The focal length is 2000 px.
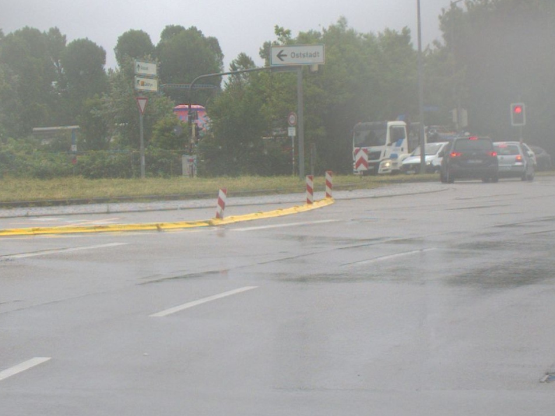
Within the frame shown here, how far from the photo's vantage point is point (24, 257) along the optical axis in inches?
912

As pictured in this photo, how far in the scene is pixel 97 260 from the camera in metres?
23.3

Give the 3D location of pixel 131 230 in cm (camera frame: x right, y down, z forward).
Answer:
(-210, 32, 2874)

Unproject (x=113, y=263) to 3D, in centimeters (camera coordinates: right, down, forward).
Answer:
(-185, 62, 2248)

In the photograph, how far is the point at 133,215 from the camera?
32.4 metres

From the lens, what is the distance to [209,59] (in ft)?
151

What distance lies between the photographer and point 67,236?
2782cm

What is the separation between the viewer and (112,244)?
25391 mm

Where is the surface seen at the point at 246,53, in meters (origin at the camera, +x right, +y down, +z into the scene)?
(-0.72, -3.55, 46.05)

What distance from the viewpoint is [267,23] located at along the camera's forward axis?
45687 mm

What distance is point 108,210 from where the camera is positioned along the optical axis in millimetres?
33811

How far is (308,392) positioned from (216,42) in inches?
324

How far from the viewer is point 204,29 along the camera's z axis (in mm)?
45622
